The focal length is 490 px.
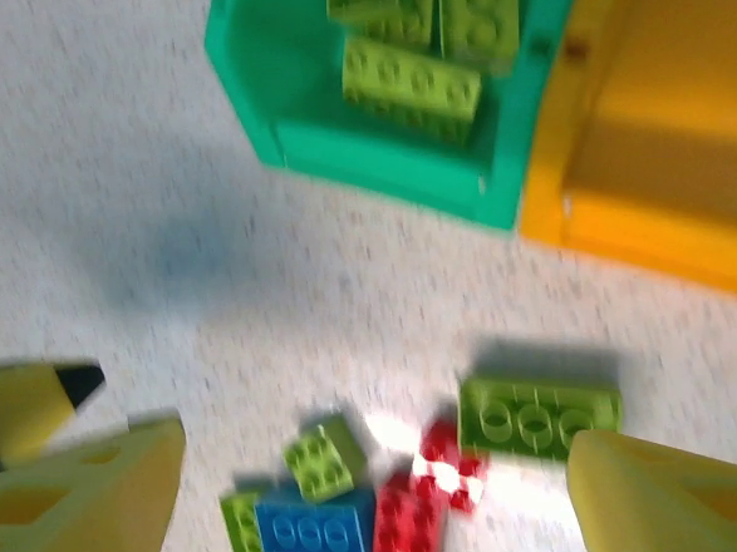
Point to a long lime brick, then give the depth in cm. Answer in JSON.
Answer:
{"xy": [540, 417], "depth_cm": 20.5}

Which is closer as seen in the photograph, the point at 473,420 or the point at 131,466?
the point at 131,466

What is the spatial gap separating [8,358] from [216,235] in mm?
235

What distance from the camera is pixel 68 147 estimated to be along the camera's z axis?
325 millimetres

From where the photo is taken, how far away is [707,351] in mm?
194

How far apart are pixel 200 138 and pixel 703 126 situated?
0.243 metres

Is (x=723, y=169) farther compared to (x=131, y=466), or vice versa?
(x=723, y=169)

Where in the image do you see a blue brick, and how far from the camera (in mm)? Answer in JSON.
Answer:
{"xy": [314, 530], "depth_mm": 255}

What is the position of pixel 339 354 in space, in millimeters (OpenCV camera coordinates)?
(-15, 41, 260)

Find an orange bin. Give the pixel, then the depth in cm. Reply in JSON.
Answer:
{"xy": [663, 156], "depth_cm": 18.8}

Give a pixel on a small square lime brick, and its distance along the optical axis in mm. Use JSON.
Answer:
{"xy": [325, 461], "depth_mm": 249}

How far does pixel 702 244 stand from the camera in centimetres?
15.3

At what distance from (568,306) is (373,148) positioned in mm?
107

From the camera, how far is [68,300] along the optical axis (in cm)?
34.3

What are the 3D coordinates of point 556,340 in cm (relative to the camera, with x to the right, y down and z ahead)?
(8.3, 2.8, 21.6)

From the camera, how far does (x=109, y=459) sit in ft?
0.256

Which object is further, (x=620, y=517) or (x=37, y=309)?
(x=37, y=309)

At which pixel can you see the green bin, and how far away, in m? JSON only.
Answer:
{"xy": [374, 156], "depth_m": 0.193}

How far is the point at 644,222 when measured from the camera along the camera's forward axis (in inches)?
6.21

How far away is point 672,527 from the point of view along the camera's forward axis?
6.4 centimetres

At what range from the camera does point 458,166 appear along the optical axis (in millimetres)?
181

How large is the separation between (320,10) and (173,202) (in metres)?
0.146
